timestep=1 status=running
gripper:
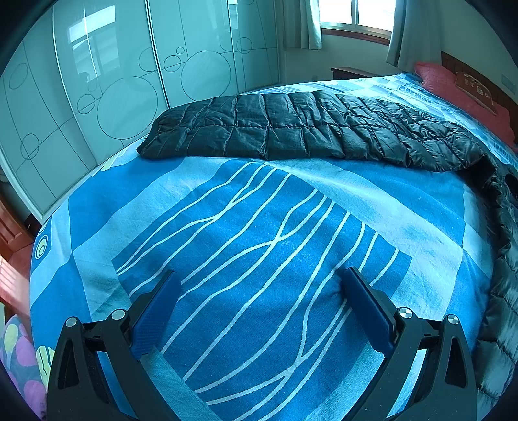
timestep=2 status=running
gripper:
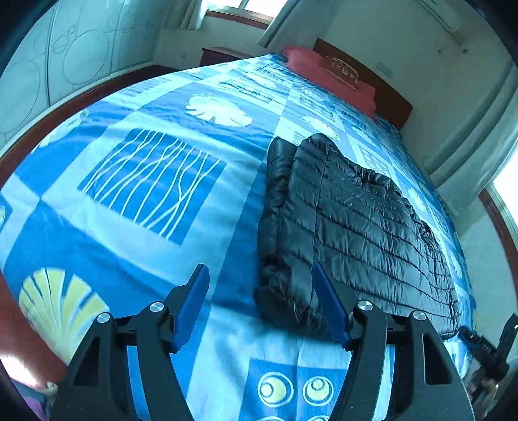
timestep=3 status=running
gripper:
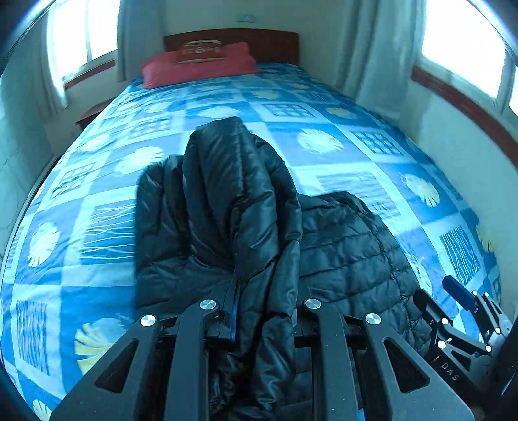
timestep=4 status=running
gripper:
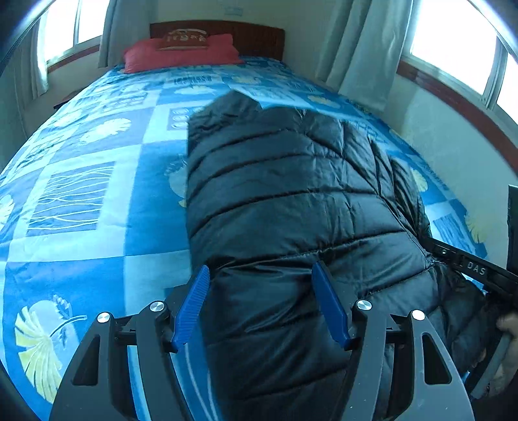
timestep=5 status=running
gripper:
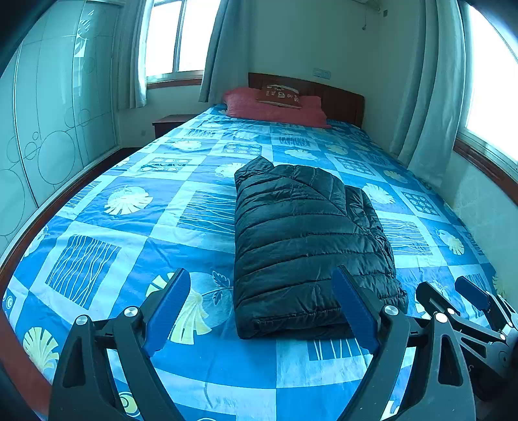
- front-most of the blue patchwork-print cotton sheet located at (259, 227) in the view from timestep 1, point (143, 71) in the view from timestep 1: the blue patchwork-print cotton sheet located at (259, 227) in the view from timestep 1
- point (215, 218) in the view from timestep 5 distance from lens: 0.404 metres
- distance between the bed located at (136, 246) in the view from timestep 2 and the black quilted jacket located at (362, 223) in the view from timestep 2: 0.256 metres
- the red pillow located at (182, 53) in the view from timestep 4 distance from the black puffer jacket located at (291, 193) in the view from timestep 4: 1.319 metres
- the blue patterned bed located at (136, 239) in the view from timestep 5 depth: 0.318 metres
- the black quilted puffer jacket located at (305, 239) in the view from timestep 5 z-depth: 0.260 metres
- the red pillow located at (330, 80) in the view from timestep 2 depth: 1.115 metres
